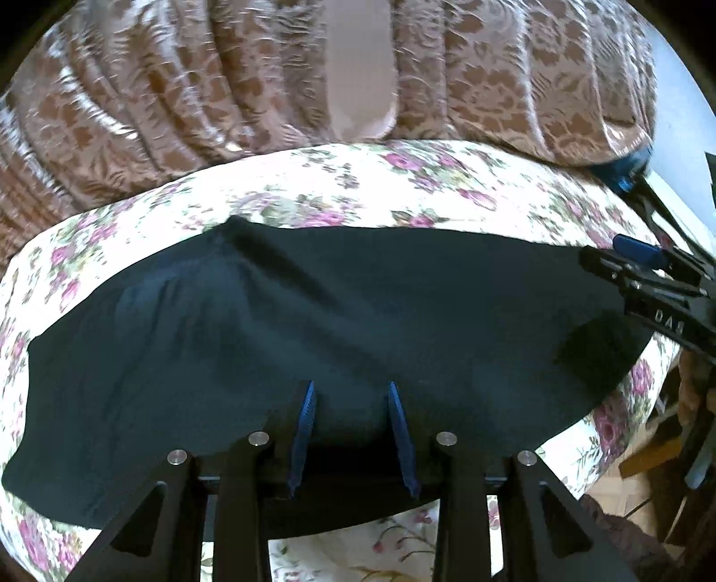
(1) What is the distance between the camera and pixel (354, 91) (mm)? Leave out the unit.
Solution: 343
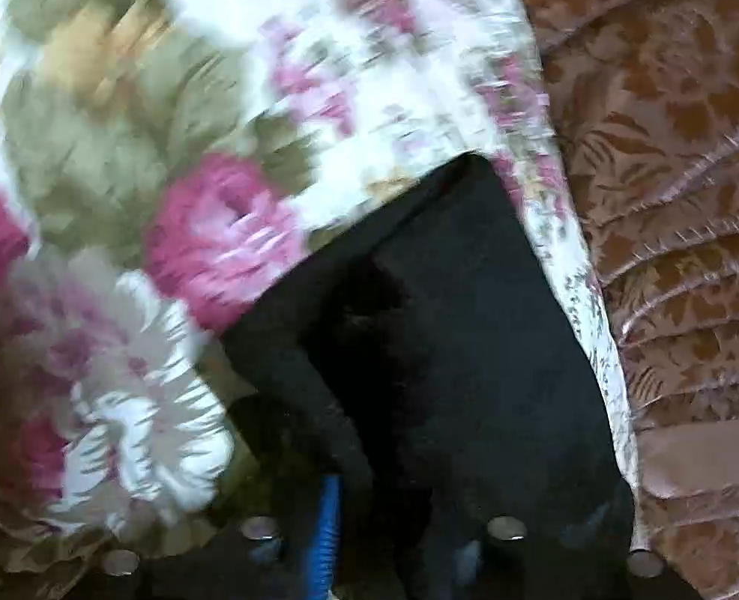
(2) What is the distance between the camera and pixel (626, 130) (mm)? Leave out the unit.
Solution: 426
